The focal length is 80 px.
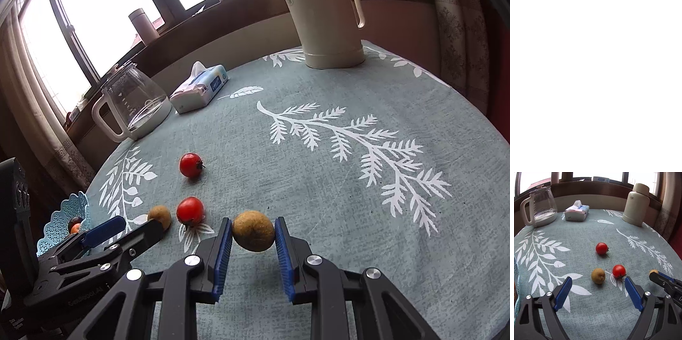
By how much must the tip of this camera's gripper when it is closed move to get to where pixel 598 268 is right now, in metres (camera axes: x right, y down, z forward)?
(0.000, -0.013, 0.014)

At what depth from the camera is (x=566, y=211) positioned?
0.289 m

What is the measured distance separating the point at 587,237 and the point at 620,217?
30.5 centimetres

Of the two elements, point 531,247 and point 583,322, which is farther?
point 531,247

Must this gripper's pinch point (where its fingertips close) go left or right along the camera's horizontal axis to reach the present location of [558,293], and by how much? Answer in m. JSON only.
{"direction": "left", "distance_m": 0.043}

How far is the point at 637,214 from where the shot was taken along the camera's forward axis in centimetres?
33.0

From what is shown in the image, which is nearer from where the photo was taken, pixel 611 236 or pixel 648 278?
pixel 648 278

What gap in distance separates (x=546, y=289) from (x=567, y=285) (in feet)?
0.224

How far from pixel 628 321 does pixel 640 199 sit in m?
0.447

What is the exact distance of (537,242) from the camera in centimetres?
20.1

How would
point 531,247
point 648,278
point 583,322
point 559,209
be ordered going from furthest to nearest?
point 559,209 → point 531,247 → point 648,278 → point 583,322

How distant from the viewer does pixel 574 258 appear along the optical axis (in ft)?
0.589

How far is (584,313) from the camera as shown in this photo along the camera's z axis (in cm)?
10.4

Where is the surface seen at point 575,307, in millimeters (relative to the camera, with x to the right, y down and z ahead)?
(-37, 86, 109)

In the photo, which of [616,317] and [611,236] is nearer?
[616,317]

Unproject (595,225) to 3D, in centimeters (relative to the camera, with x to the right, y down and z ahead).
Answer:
(-0.8, -11.6, 29.0)

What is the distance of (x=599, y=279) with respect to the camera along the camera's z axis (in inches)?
5.23

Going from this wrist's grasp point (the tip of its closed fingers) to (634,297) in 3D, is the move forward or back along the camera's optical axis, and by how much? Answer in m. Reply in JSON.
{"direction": "back", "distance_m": 0.053}

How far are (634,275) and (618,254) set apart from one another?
7.1cm

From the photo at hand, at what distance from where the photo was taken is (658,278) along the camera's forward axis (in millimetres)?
111

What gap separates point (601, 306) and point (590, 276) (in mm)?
64

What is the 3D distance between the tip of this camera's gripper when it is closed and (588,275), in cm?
3.3

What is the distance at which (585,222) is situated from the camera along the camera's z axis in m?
0.310

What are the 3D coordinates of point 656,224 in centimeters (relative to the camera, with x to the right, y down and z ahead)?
(72.2, -39.3, 73.9)

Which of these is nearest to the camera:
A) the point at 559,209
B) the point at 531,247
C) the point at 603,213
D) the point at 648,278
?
the point at 648,278

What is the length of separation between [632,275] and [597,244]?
0.360 ft

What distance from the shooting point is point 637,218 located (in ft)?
1.125
